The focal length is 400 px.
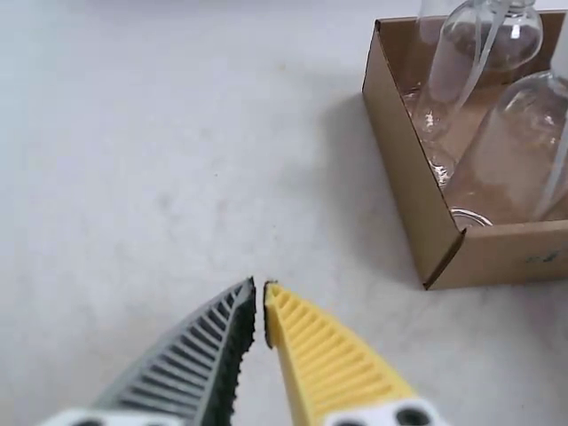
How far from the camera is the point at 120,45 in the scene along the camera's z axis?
0.307m

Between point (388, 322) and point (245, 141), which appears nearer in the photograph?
point (388, 322)

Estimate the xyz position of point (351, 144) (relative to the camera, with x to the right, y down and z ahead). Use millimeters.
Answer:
(42, -44, 249)

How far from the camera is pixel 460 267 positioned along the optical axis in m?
0.171

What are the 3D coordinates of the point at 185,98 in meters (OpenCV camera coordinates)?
(-0.068, -0.079, 0.275)

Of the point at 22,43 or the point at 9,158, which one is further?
the point at 22,43

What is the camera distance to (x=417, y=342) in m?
0.180

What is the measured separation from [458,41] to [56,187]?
0.746 feet

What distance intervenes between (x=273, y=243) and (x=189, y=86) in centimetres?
14.3

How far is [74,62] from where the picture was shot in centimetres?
29.4

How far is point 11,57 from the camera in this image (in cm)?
29.7

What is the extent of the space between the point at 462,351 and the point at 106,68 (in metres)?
0.289

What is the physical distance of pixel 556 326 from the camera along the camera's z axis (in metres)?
0.184

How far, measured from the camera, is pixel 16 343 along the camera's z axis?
0.585 ft

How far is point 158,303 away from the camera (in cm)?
18.9

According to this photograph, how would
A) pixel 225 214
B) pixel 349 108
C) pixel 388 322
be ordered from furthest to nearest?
pixel 349 108 → pixel 225 214 → pixel 388 322

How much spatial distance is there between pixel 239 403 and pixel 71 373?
0.241 feet

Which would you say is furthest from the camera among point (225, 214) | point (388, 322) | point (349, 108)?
point (349, 108)

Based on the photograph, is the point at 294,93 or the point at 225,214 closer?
the point at 225,214

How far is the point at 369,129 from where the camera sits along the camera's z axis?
0.257 m

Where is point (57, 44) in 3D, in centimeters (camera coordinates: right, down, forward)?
(-17.4, -13.0, 30.7)

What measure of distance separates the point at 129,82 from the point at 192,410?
10.31 inches

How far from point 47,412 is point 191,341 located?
113mm
